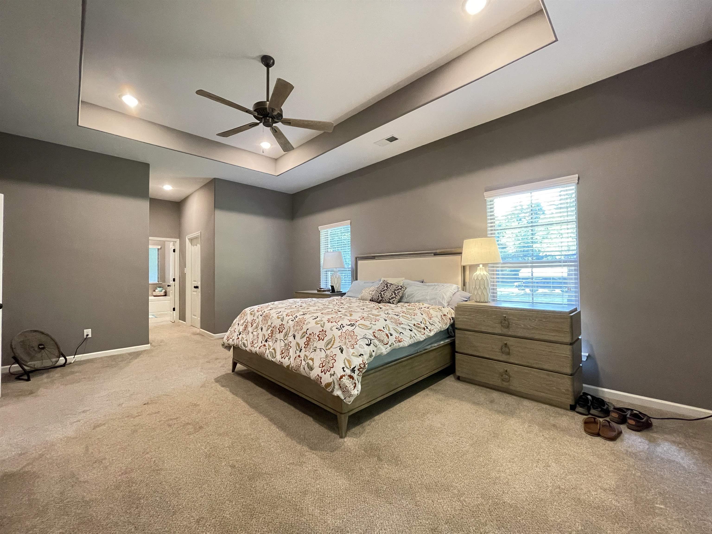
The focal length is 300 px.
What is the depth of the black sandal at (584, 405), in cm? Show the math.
Edges: (585, 392), (581, 414)
Actual size across the view ≈ 17.0 cm
Size in the image = √((585 − 581)² + (414 − 392)²) = 22 px
Depth = focal length × actual size / size in the image = 300 × 17.0 / 22 = 231.8 cm
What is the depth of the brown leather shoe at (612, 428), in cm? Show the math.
Edges: (599, 430), (622, 430)
Actual size across the view ≈ 14.7 cm
Size in the image = 622 − 599 = 23 px
Depth = focal length × actual size / size in the image = 300 × 14.7 / 23 = 191.7 cm
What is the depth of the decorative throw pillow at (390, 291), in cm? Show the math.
Edges: (375, 289), (402, 296)
Actual size across the view ≈ 31.7 cm
Size in the image = √((402 − 375)² + (296 − 289)²) = 28 px
Depth = focal length × actual size / size in the image = 300 × 31.7 / 28 = 339.6 cm
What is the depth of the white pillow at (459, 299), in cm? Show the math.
Edges: (447, 306), (468, 292)
Actual size across the view ≈ 27.2 cm
Size in the image = √((468 − 447)² + (306 − 292)²) = 25 px
Depth = focal length × actual size / size in the image = 300 × 27.2 / 25 = 326.4 cm
